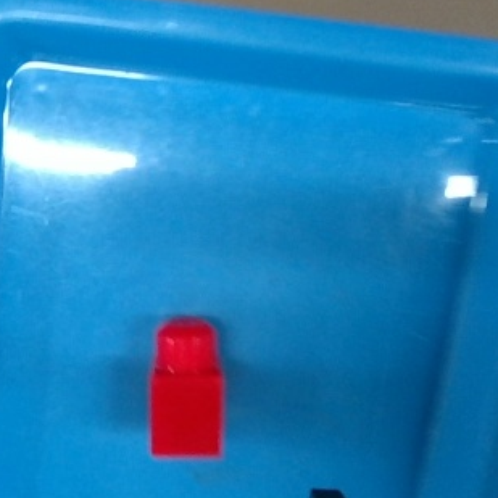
1. The blue tray at (345, 194) doesn't move. Which way, right or left, does the red block at (187, 395) need to travel in the image to reach it?
Right.
2. Does the red block at (187, 395) measure under 1.3 cm across?
No.
3. Image-space vertical direction of the blue tray at (345, 194) relative to the red block at (187, 395): up or down?
Up.
